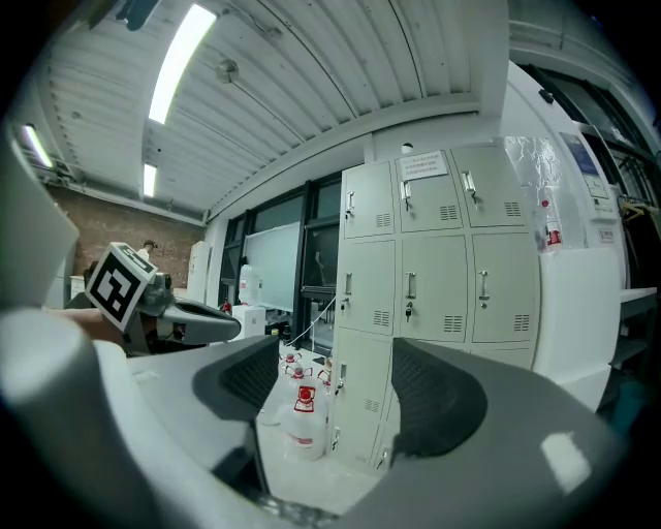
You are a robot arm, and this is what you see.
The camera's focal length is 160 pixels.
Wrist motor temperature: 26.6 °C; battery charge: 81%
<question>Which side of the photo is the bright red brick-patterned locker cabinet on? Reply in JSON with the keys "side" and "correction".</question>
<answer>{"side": "right of centre", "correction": "The locker cabinet is not bright red or brick-patterned; it is a plain pale grey-green."}</answer>
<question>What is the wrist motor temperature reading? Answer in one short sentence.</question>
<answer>The wrist motor temperature is 26.6 °C.</answer>
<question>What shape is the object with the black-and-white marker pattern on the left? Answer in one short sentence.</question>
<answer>It is shaped like a cube.</answer>
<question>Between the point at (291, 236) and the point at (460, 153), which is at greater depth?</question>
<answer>the point at (291, 236)</answer>
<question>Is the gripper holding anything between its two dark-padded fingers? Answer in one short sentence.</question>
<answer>No, the gripper's fingers are open with nothing held between them.</answer>
